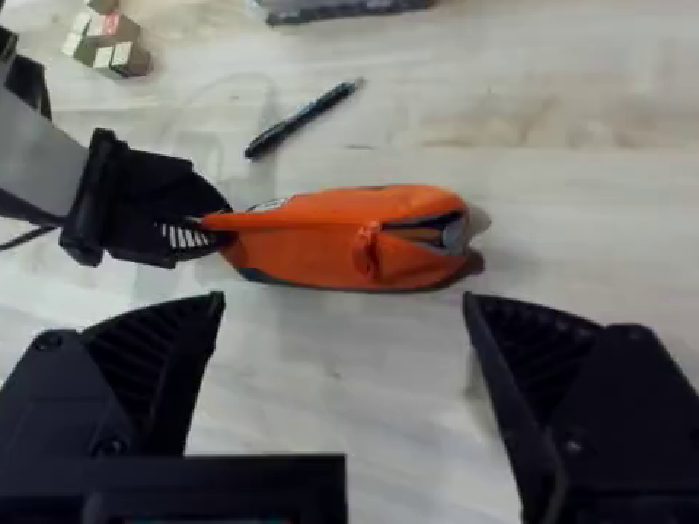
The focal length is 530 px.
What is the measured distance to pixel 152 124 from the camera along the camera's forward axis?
0.634 m

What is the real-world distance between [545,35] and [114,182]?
0.369 metres

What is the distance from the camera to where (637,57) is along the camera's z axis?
40.4 centimetres

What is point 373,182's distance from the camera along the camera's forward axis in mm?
483

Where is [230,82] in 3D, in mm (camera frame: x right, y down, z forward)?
(-132, -201, 588)

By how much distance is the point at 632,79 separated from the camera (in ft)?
1.319

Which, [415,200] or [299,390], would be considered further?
[299,390]

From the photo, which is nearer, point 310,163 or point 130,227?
point 130,227

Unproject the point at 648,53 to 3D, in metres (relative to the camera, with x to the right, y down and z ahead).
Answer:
(0.224, -0.157, 0.401)

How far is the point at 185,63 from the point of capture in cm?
62.8

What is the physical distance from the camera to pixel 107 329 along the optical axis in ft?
0.490

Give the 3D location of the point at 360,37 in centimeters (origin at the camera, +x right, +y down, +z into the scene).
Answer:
(1.1, -22.2, 52.1)

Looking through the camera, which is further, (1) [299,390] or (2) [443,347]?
(1) [299,390]

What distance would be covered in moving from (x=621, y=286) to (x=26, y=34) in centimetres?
88.6

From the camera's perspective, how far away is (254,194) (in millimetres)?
542

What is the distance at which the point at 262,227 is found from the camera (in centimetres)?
41.7

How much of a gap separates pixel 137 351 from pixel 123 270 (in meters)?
0.505

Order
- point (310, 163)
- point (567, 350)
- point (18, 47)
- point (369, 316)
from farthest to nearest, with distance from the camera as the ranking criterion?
point (18, 47) → point (310, 163) → point (369, 316) → point (567, 350)

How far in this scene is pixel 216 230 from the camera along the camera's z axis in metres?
0.440

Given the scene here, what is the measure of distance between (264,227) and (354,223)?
80 mm

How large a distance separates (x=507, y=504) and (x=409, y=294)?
0.171m

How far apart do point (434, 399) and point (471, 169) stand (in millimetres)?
190

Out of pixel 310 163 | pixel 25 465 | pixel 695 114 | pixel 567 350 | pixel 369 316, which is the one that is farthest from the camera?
pixel 310 163
